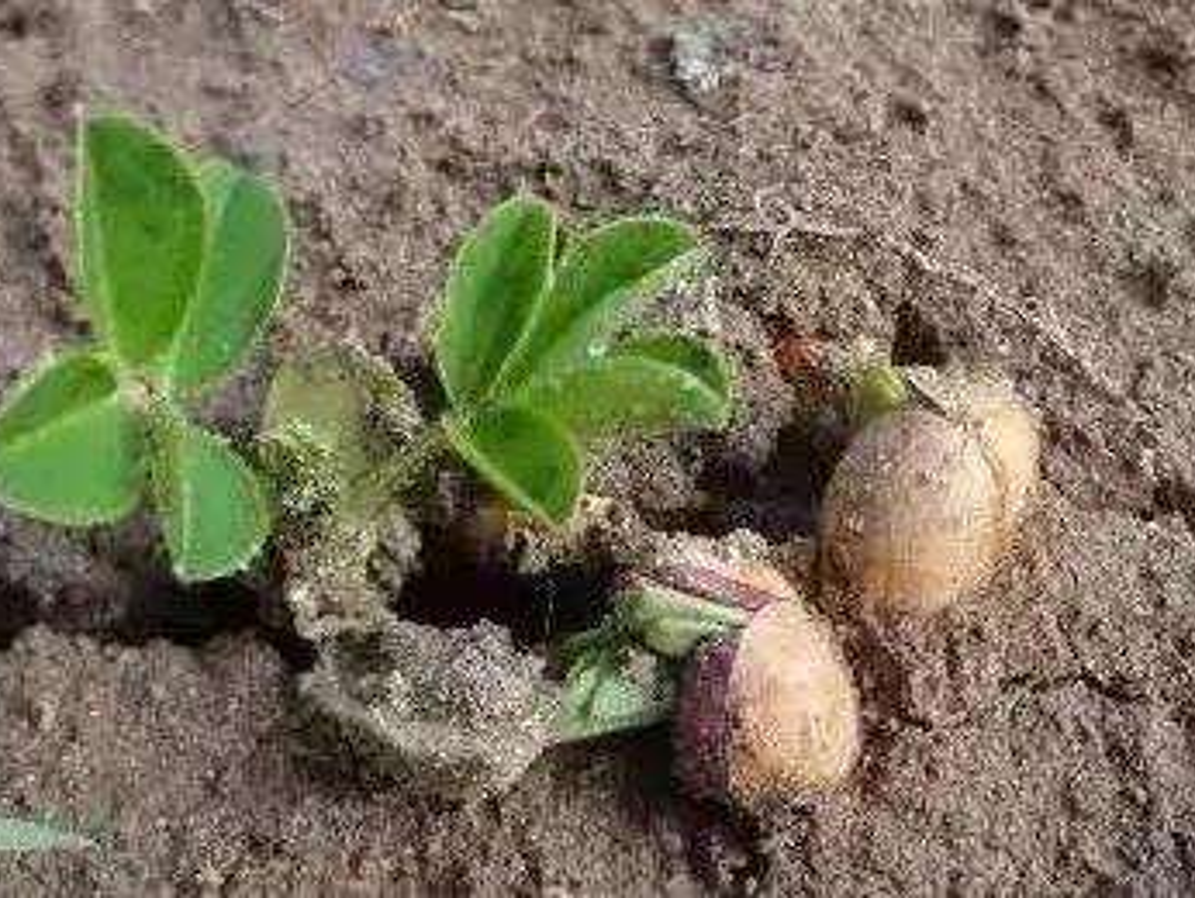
1. Give me the longest visible dimension of the clump of dirt at (436,706). I need it in m. Leave out the unit.
0.018
2. How far from the camera would you say the clump of dirt at (436,706) is? I need it in m. Leave out the unit.
0.274
